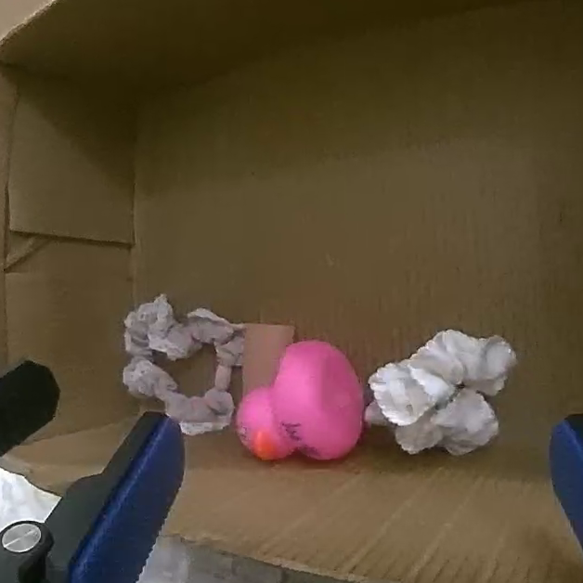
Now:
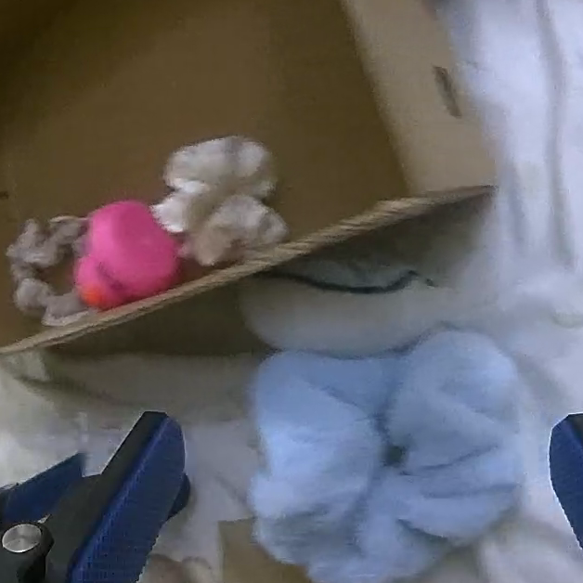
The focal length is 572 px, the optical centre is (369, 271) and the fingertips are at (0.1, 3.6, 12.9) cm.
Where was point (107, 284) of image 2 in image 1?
[287, 441]
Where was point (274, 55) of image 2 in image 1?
[535, 233]
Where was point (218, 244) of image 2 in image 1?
[429, 437]
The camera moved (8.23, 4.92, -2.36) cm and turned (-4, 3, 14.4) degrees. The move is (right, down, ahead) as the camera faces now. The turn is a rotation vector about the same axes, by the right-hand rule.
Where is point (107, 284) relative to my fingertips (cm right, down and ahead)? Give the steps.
Same point in image 1: (287, 441)
Lens distortion: too large to triangulate
Depth by eye ≈ 22.1 cm
Right of the camera ≈ -11.0 cm
Down from the camera ≈ 0.5 cm
Offset = (right, down, depth) − fingertips = (-11.0, 0.5, 22.1) − (0.1, 3.6, 12.9) = (-11.1, -3.1, 9.2) cm
Between the fingers? no
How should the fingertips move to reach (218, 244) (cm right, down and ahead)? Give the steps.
Same point in image 1: (429, 437)
Lens distortion: small
Corrected for the turn = (429, 437) rotated by (4, -3, -14.4) degrees = (432, 378)
Disparity in x = 432 − 218 = 214 px
Pixels from centre = 432 − 369 = 63 px
Depth = (focal length × move right − pixels from centre × move ahead) / disparity = (572 × 8.23 − 63 × (-2.36)) / 214 = (4707.56 − (-148.68)) / 214 = 4856.24 / 214 = 22.7 cm
Right of the camera ≈ -6.2 cm
Down from the camera ≈ -1.1 cm
Offset = (right, down, depth) − fingertips = (-6.2, -1.1, 22.7) − (0.1, 3.6, 12.9) = (-6.3, -4.7, 9.8) cm
Between the fingers? no
